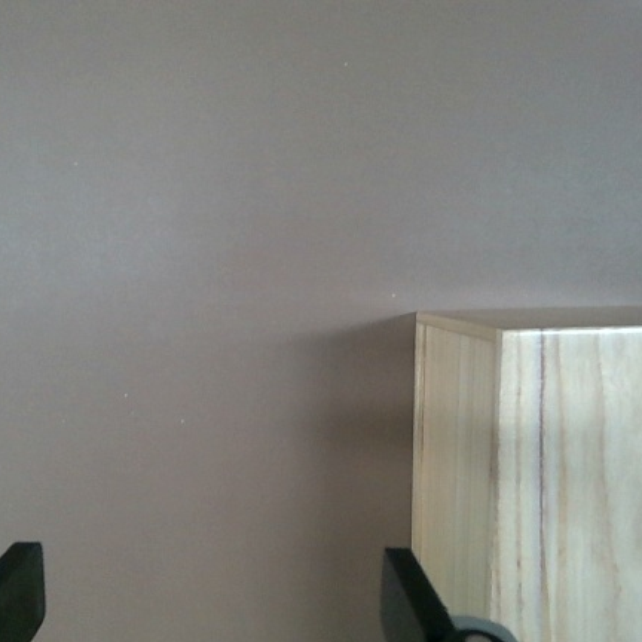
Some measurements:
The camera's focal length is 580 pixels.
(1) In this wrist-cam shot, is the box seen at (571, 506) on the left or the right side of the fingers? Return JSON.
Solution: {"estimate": "right"}
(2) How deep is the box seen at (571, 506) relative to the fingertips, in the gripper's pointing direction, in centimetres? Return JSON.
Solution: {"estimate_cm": 24.3}
